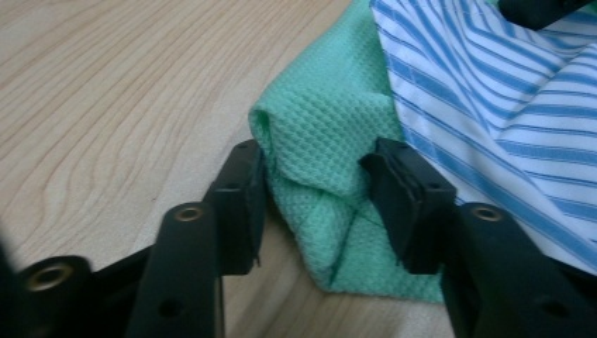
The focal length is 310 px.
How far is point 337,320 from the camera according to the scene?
9.5cm

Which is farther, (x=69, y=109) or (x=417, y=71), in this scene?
(x=69, y=109)

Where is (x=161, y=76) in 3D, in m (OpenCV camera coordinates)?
(-0.057, -0.039, 0.127)

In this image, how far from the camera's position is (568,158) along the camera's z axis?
10.4 cm

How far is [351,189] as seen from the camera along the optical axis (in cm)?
9.3

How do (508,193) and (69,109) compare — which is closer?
(508,193)

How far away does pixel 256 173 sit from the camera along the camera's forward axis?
0.277 feet

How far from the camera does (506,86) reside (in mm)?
126

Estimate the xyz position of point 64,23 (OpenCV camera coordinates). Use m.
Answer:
(-0.105, -0.065, 0.135)

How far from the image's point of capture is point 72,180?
0.108m

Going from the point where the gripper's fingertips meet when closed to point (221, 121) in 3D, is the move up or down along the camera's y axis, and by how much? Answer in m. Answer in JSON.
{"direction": "up", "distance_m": 0.021}

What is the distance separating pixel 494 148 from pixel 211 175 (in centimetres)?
9.5

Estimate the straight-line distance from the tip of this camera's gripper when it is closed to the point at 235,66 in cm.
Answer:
6.2

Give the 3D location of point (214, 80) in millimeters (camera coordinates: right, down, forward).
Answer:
(-35, -37, 127)

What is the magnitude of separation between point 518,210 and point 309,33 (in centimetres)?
10.9

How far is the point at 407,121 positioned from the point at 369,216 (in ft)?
0.104

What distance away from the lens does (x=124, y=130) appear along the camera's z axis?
116 millimetres

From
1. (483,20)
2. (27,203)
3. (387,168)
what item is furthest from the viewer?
(483,20)

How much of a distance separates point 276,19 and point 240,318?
12.7 cm

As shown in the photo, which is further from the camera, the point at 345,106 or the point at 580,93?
the point at 580,93

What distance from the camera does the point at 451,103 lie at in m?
0.097

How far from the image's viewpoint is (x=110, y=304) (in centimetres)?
6.0

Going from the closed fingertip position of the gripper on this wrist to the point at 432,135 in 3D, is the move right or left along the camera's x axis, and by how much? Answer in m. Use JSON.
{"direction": "right", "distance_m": 0.033}

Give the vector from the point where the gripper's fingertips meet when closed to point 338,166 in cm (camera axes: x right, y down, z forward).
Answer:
(0.2, -0.3, -2.0)

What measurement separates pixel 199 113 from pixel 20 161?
0.065 m

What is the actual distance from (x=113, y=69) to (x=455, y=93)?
132mm

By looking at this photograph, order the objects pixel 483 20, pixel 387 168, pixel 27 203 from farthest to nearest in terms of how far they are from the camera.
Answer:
pixel 483 20 → pixel 27 203 → pixel 387 168
